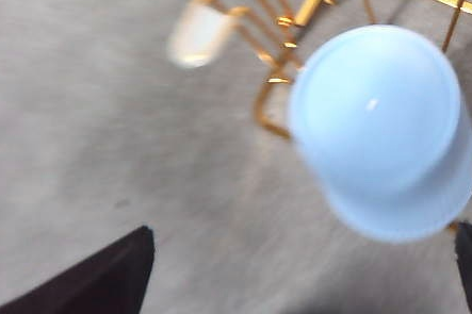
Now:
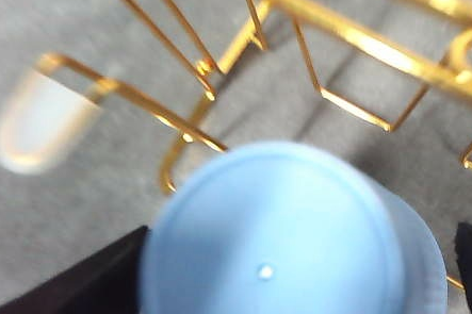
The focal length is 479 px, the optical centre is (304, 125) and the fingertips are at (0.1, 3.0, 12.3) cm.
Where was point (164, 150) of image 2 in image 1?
[256, 91]
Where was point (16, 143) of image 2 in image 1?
[189, 48]
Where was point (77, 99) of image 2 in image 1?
[222, 19]
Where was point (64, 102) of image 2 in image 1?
[214, 23]
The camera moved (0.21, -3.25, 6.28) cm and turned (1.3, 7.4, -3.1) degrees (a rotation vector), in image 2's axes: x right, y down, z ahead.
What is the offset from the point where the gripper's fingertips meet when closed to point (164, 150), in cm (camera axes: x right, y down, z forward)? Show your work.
In image 1: (256, 91)
Lens distortion: small
Corrected for the turn = (256, 91) rotated by (-1.3, -7.4, 3.1) degrees = (194, 97)
Parallax in y = 97 − 150 = -53 px
Pixels from centre = 97 − 125 = -28 px
Depth = (focal length × move down − pixels from centre × move ahead) / parallax = (479 × (-3.25) − (-28) × 6.28) / (-53) = (-1556.75 − (-175.84)) / (-53) = -1380.91 / (-53) = 26.1 cm
Right of the camera = (x − centre x) × depth / focal length = (164 − 304) × 26.1 / 479 = -7.6 cm
Down from the camera = (y − centre y) × depth / focal length = (150 − 125) × 26.1 / 479 = 1.4 cm
From the fingertips = (right, down, depth) − fingertips = (-7.6, 1.4, 26.1) − (0.1, 3.0, 12.3) = (-7.7, -1.6, 13.8) cm
If I closed now, would that point be between the fingertips? no
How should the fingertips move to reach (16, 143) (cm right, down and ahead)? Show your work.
In image 1: (189, 48)
Lens distortion: small
Corrected for the turn = (189, 48) rotated by (-1.3, -7.4, 3.1) degrees = (126, 48)
Parallax in x = 126 − 16 = 110 px
Pixels from centre = 126 − 304 = -178 px
Depth = (focal length × move right − pixels from centre × move ahead) / parallax = (479 × 0.21 − (-178) × 6.28) / 110 = (100.59 − (-1117.84)) / 110 = 1218.43 / 110 = 11.1 cm
Right of the camera = (x − centre x) × depth / focal length = (16 − 304) × 11.1 / 479 = -6.7 cm
Down from the camera = (y − centre y) × depth / focal length = (143 − 125) × 11.1 / 479 = 0.4 cm
From the fingertips = (right, down, depth) − fingertips = (-6.7, 0.4, 11.1) − (0.1, 3.0, 12.3) = (-6.8, -2.6, -1.2) cm
If I closed now, would that point be between the fingertips? no
